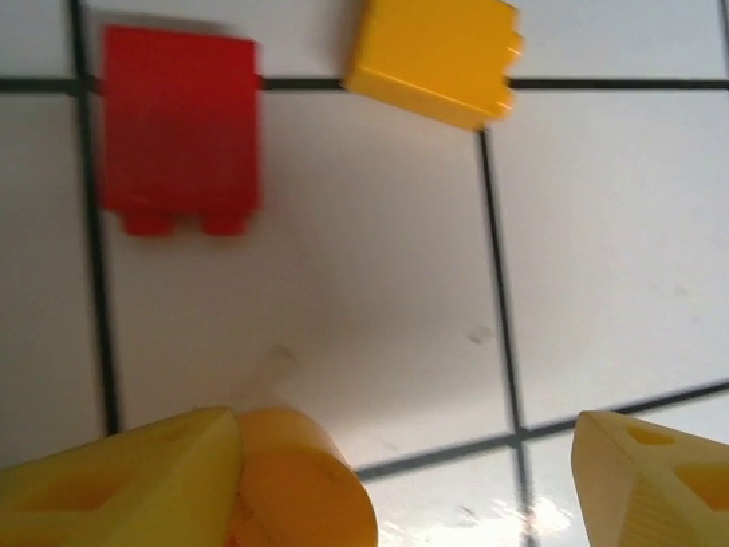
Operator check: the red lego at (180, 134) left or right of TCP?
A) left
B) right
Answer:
A
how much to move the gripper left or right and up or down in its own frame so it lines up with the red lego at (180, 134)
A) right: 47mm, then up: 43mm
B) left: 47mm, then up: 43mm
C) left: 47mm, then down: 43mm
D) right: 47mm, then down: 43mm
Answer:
B
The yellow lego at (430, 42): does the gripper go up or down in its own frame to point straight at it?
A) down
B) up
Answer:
B
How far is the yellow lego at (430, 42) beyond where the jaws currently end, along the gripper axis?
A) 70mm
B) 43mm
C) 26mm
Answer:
A
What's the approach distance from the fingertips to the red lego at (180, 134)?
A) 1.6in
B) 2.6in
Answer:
A
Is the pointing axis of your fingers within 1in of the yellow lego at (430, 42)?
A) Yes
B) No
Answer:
B
